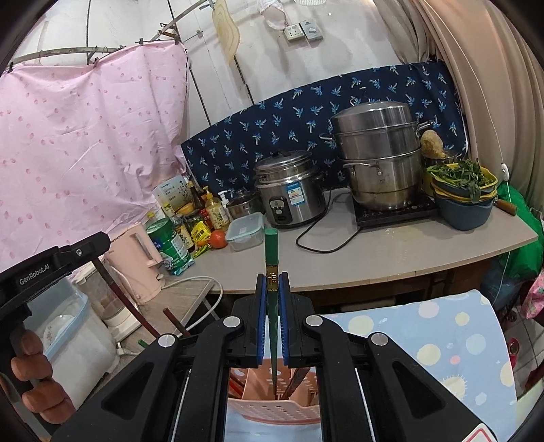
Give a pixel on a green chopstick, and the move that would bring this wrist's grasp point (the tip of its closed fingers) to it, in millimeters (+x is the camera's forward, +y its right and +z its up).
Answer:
[272, 271], offset (-17, -2, 13)

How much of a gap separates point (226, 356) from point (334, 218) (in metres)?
0.751

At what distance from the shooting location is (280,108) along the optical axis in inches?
33.12

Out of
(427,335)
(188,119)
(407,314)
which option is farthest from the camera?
(188,119)

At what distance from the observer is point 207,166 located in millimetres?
1111

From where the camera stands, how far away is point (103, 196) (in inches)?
24.32

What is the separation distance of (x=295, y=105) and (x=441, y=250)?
0.796 meters

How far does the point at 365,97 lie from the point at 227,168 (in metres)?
0.780

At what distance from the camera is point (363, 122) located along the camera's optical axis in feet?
1.561

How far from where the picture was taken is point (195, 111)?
1048 millimetres

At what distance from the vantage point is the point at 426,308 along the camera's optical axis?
0.330 meters

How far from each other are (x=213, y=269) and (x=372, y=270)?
523mm

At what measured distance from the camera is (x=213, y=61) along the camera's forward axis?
0.871 metres

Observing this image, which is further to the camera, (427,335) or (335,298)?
(335,298)

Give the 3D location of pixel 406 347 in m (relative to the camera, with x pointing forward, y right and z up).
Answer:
(0.281, 0.243, -0.218)

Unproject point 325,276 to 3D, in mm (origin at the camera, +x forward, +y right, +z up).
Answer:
(509, 132, -120)

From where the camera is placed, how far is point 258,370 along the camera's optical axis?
0.252 metres

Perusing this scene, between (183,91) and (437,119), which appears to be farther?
(183,91)
